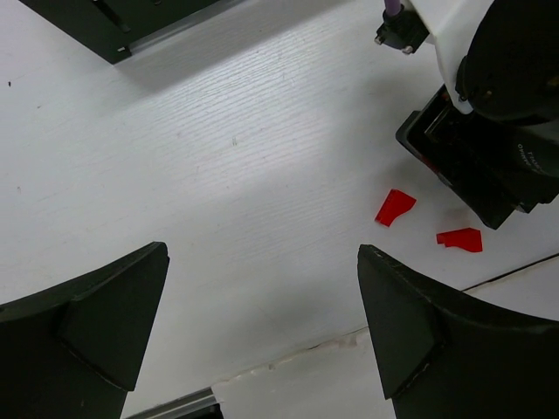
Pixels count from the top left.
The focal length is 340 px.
Which is at less depth: pixel (291,331) or pixel (425,318)?
The nearer one is pixel (425,318).
Of pixel (403,162) and pixel (33,324), which has the smaller depth?
That would be pixel (33,324).
Distance of pixel (344,99) from the lens? A rough figure will do.
About 30 cm.
Work out how far pixel (42,333) is from the camera's viewpoint. A rough figure will do.
I'd estimate 7 cm.
